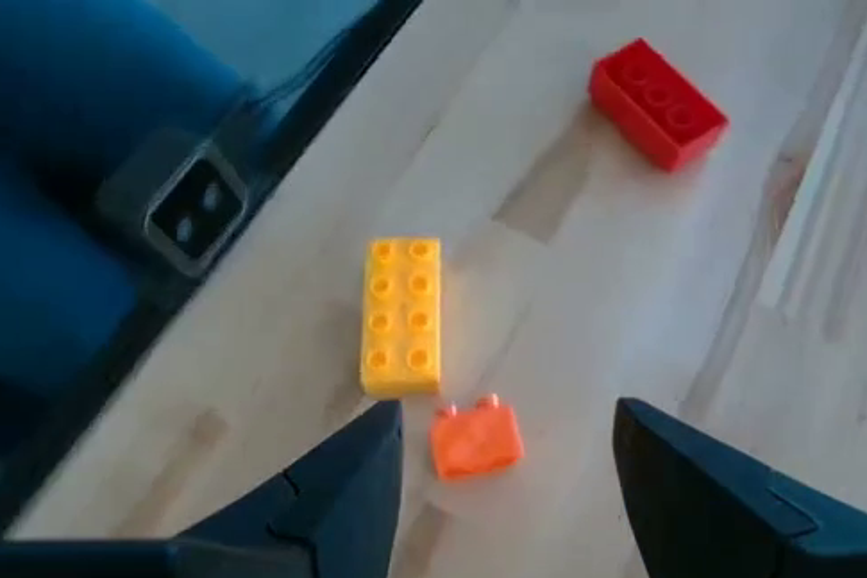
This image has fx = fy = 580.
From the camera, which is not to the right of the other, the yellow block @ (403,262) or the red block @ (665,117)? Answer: the yellow block
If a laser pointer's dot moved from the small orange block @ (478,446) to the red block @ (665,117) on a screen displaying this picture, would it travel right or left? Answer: right
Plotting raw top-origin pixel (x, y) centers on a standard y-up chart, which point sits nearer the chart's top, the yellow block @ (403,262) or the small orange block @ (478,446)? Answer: the small orange block
